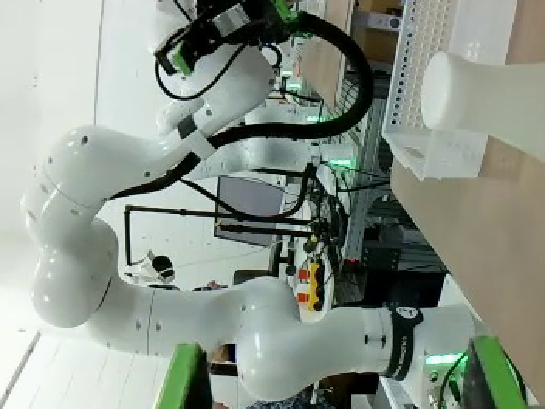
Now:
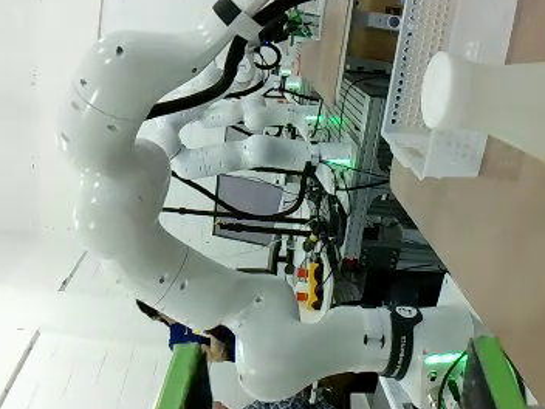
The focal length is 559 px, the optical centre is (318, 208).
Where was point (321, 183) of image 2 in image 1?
[322, 184]
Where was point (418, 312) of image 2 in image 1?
[419, 312]
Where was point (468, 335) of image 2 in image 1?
[469, 335]
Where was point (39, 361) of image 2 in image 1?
[40, 363]
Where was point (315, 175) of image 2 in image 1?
[315, 176]
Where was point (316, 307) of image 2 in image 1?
[317, 308]
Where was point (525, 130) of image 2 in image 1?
[525, 130]
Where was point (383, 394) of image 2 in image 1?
[384, 394]
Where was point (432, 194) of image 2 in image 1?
[433, 195]
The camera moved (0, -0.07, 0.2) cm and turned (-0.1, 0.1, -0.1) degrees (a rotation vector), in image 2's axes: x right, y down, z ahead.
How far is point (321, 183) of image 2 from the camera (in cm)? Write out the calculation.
Match in image 1: (322, 184)
Lens distortion: small
Corrected for the turn = (322, 184) rotated by (0.1, -0.1, 0.1) degrees = (321, 183)
Parallax in x = 321 - 321 = 0 px, too small to triangulate
Depth ≈ 216.2 cm
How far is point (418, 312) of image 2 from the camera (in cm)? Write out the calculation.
Match in image 1: (419, 312)
Lens distortion: small
Corrected for the turn = (419, 312) rotated by (0.1, -0.1, 0.1) degrees = (418, 311)
Parallax in y = 311 - 312 = -1 px, too small to triangulate
Depth ≈ 91.7 cm
